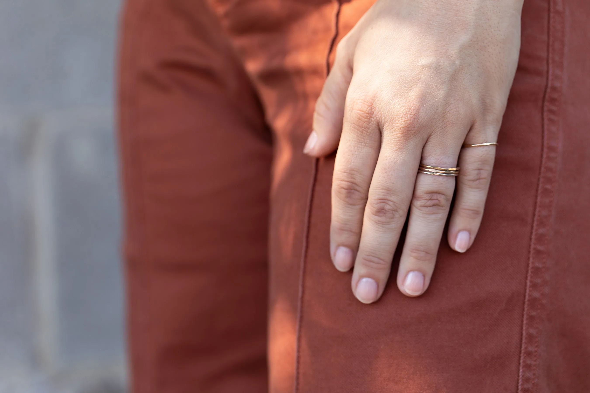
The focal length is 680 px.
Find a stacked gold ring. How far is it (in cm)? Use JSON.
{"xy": [438, 171], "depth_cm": 31.5}
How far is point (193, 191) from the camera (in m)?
0.451
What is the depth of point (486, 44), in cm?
31.0
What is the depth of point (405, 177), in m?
0.315
